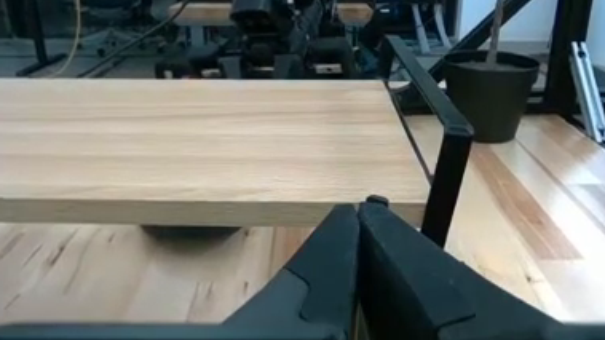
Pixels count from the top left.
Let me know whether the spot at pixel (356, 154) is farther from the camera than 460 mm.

no

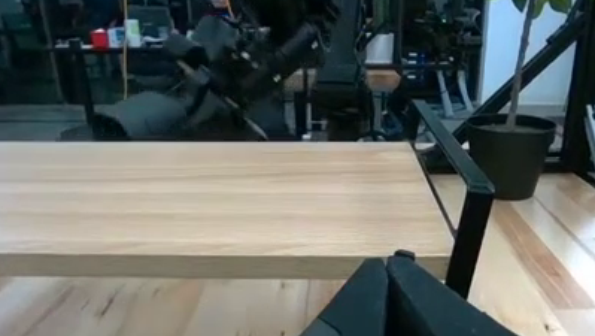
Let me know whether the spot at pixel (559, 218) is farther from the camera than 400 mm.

yes

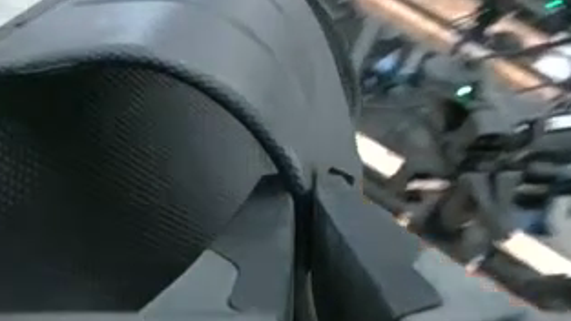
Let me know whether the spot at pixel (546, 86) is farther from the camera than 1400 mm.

yes

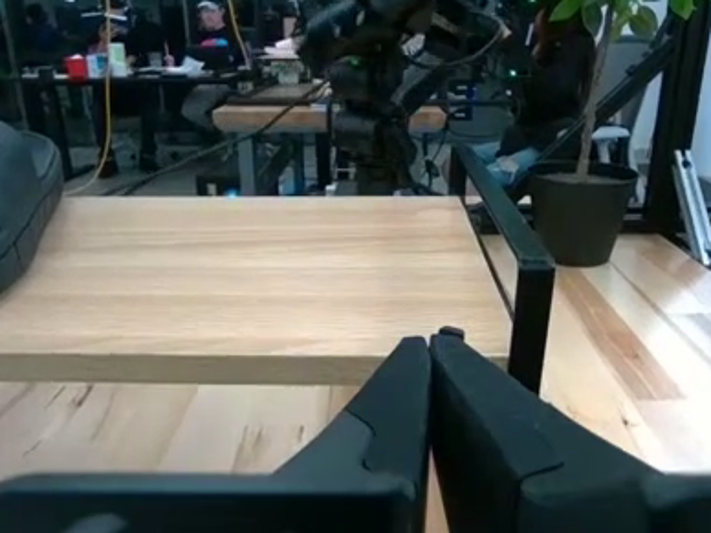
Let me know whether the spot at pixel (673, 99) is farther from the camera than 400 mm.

yes

